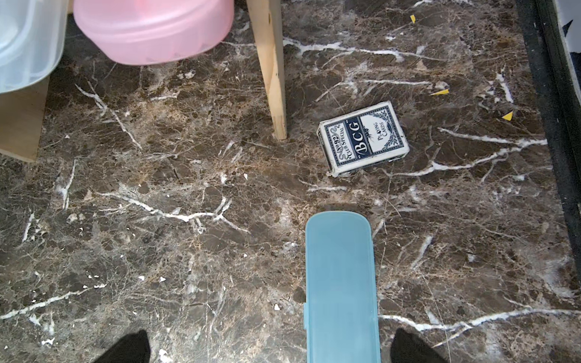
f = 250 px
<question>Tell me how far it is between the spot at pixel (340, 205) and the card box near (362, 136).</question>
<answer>approximately 3.2 inches</answer>
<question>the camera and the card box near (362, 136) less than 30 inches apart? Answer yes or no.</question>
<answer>yes</answer>
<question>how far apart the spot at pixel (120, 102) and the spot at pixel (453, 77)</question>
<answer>approximately 18.5 inches</answer>
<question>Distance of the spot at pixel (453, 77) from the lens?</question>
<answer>approximately 14.1 inches</answer>
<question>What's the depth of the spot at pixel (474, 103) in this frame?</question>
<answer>approximately 13.7 inches</answer>
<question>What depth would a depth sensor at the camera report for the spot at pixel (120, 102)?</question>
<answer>approximately 14.6 inches</answer>
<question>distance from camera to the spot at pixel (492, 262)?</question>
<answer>approximately 11.7 inches</answer>
